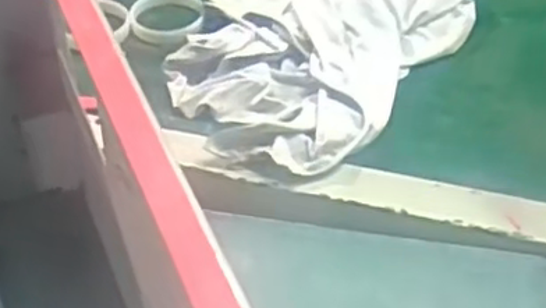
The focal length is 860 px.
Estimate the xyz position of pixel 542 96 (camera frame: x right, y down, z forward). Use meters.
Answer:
(0.266, -0.056, 0.885)

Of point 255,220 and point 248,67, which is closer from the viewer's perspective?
point 255,220

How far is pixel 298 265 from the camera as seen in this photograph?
70.2 cm

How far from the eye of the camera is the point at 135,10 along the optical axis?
37.70 inches

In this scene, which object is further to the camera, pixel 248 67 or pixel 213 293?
pixel 248 67

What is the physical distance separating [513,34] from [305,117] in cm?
29.8

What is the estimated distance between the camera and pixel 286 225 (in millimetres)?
731

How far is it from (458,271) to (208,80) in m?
0.31

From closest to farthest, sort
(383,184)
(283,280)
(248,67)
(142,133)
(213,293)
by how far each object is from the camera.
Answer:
(213,293) < (142,133) < (283,280) < (383,184) < (248,67)

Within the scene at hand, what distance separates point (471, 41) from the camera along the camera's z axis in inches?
36.96

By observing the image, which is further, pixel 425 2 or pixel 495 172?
pixel 425 2

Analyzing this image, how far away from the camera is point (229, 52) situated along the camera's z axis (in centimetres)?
86.5

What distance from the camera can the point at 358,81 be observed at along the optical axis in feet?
2.84

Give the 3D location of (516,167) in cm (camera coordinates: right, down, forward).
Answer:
(22.3, 1.3, 82.0)

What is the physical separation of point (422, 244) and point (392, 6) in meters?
0.31

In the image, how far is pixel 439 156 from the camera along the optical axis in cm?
82.0

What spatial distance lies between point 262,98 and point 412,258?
22.4 centimetres

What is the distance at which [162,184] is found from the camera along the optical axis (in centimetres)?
34.4

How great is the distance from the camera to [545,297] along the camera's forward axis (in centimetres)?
69.6

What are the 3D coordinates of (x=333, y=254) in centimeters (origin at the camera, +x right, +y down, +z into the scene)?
(5.0, 8.3, 71.5)

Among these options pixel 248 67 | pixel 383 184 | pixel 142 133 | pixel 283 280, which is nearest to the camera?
pixel 142 133

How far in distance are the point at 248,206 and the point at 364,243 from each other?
4.39 inches

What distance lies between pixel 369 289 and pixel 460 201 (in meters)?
0.12
